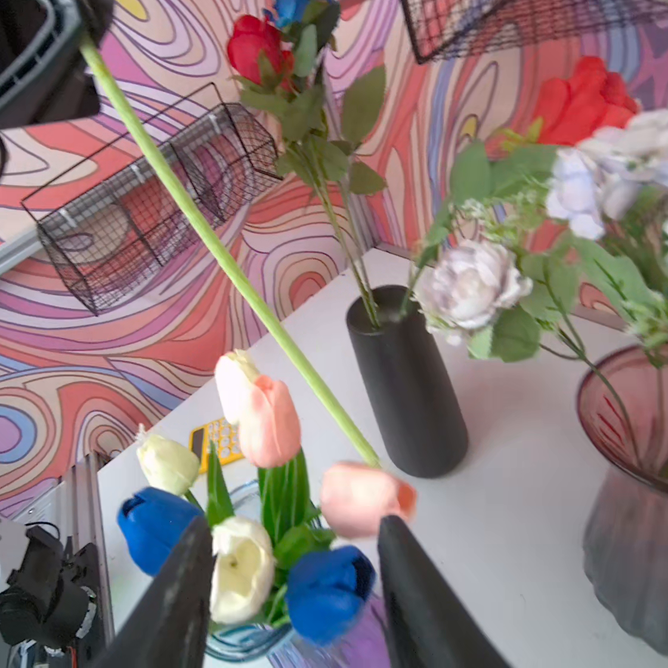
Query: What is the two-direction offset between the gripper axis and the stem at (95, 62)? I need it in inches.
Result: Left: 3.3 inches, up: 3.9 inches
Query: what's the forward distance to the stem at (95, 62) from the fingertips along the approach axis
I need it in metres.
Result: 0.131 metres
